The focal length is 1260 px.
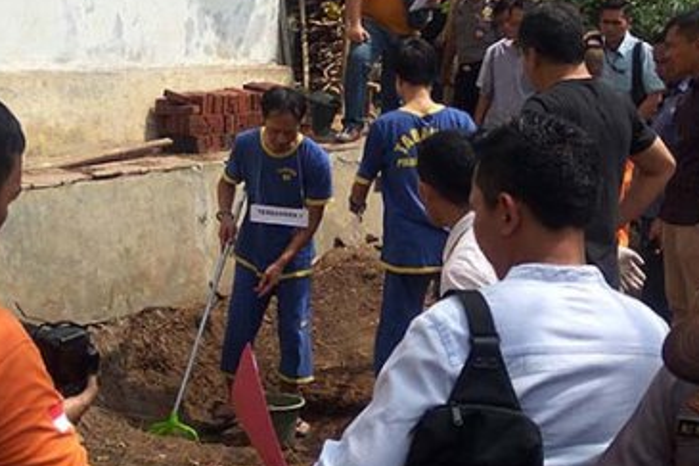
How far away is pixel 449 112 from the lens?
6520 mm

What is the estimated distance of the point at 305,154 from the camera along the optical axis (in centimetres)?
673

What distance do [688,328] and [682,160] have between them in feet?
15.9

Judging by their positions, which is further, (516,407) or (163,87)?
(163,87)

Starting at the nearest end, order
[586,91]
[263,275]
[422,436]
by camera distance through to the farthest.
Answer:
[422,436] < [586,91] < [263,275]

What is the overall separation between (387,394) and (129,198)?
564 centimetres

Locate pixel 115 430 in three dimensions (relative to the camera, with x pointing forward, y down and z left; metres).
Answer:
(6.65, 1.04, 1.24)

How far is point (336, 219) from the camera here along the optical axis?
946 cm

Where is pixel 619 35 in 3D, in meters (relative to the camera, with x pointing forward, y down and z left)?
(8.23, -1.29, -1.77)

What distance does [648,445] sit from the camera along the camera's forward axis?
6.48ft

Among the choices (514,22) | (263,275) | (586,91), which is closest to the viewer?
(586,91)

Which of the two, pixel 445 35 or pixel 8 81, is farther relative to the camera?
pixel 445 35

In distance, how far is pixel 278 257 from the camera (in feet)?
22.2

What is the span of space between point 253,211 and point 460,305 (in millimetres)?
4604

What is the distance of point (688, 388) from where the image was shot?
195 cm

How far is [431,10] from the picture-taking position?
427 inches

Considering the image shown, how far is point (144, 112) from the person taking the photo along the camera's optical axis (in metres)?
8.42

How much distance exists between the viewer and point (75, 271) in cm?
731

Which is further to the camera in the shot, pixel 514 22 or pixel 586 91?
pixel 514 22

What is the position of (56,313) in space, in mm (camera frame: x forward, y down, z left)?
(7202, 461, 1671)

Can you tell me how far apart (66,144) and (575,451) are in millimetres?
6057

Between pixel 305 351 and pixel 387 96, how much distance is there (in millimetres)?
3922

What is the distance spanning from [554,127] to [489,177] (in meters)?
0.16
